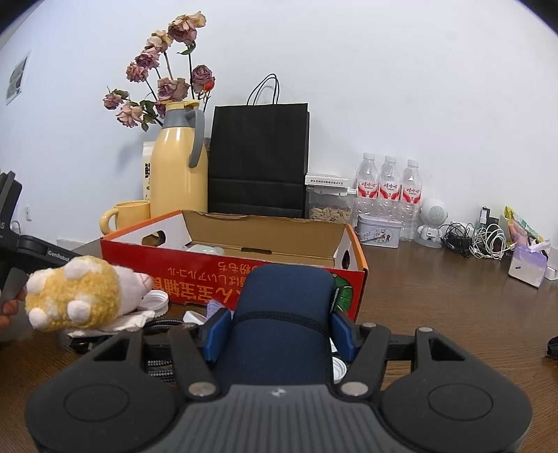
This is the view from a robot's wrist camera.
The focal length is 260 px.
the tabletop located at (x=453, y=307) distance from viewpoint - 12.2 inches
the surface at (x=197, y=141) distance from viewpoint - 18.7 inches
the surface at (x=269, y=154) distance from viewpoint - 23.7 inches
